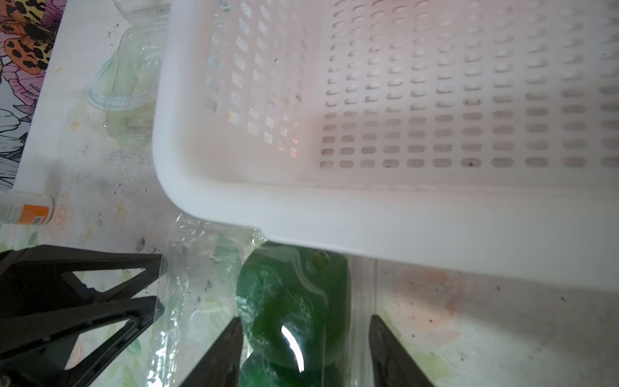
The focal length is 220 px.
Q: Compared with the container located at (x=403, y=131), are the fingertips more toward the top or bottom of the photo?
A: Bottom.
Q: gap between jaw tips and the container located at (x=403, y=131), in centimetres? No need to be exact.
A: 14 centimetres.
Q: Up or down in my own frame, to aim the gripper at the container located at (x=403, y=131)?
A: Up.
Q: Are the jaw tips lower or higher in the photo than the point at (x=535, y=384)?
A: Higher.
